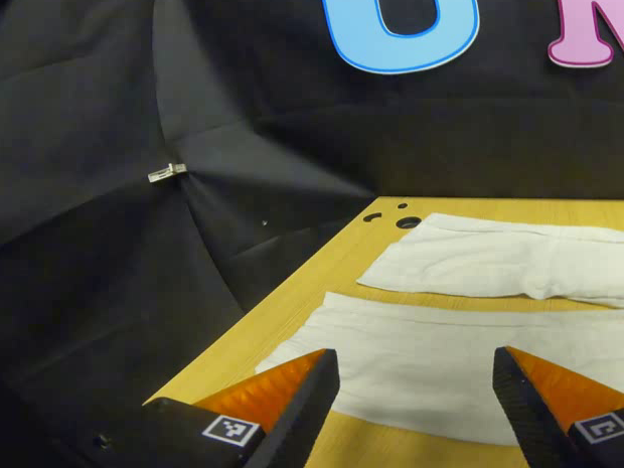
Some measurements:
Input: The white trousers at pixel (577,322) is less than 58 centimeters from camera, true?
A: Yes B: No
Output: A
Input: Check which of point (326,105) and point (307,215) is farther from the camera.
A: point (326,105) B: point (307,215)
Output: B
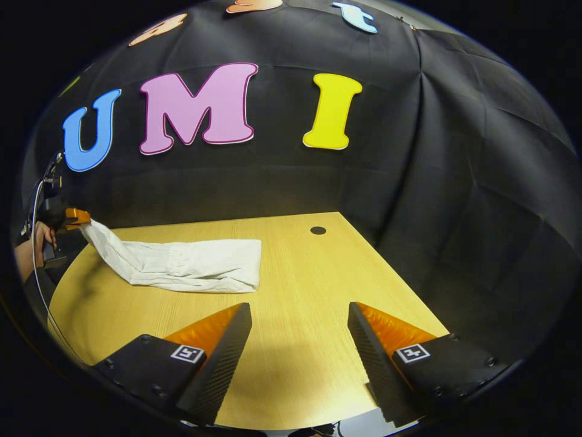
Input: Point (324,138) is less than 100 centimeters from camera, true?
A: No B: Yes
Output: B
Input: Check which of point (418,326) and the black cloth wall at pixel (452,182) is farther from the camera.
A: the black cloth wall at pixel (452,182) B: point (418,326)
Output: A
